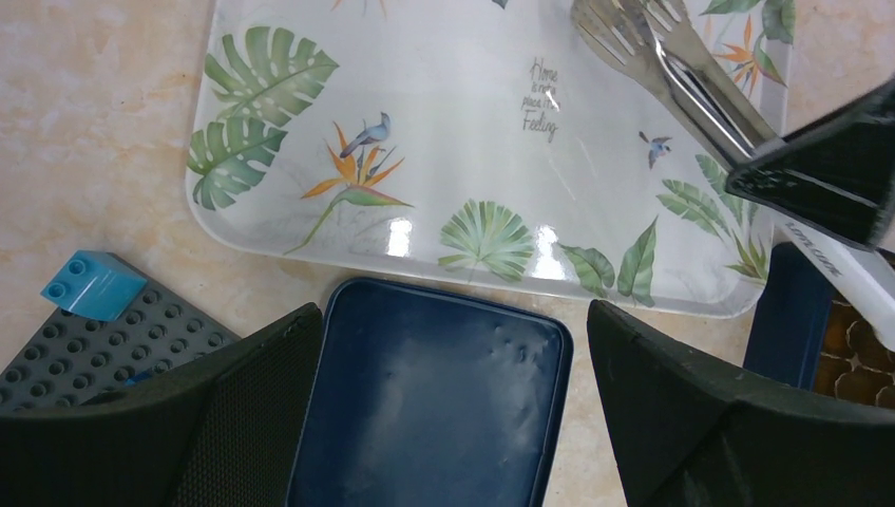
Suppose the blue lid @ <439, 395> stays put and the grey studded baseplate @ <82, 356> gets nudged away from it. Seen from the camera, does the grey studded baseplate @ <82, 356> slide right or left? -> Left.
If a vertical crop line were drawn between the blue lid @ <439, 395> and the grey studded baseplate @ <82, 356>, which side, left or right, should you keep to retain the grey studded baseplate @ <82, 356>? -> Left.
